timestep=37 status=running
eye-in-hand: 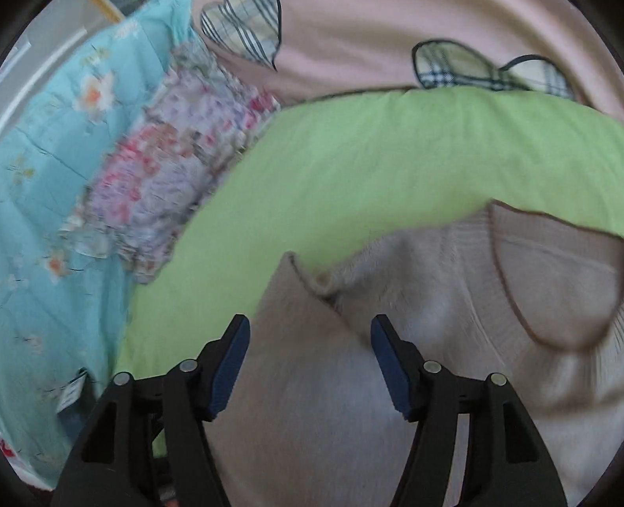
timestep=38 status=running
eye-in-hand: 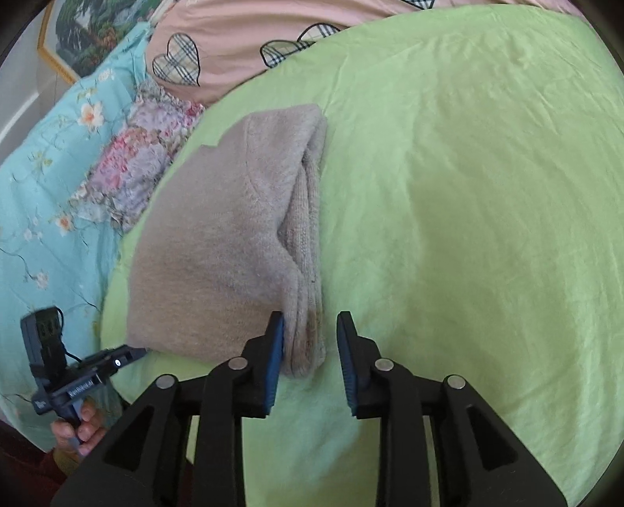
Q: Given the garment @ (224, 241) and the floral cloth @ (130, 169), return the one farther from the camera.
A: The floral cloth.
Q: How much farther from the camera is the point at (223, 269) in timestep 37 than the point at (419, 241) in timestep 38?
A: 13.7 centimetres.
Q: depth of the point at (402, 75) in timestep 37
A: 23.5 centimetres.
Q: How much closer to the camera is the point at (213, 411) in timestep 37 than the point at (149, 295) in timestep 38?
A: 12.0 centimetres.
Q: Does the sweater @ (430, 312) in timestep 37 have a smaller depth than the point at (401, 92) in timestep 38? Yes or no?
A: Yes.
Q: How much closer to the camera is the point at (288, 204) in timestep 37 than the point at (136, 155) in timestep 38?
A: 24.0 centimetres.
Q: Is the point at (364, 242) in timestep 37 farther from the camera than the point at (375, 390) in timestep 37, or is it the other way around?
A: The point at (364, 242) in timestep 37.
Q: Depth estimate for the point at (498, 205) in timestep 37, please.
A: 13.0 centimetres.
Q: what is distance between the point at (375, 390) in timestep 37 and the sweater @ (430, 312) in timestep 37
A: 5.8 centimetres.
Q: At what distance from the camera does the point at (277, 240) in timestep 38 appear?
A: 14.7 centimetres.
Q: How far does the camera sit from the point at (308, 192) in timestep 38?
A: 18.5 centimetres.
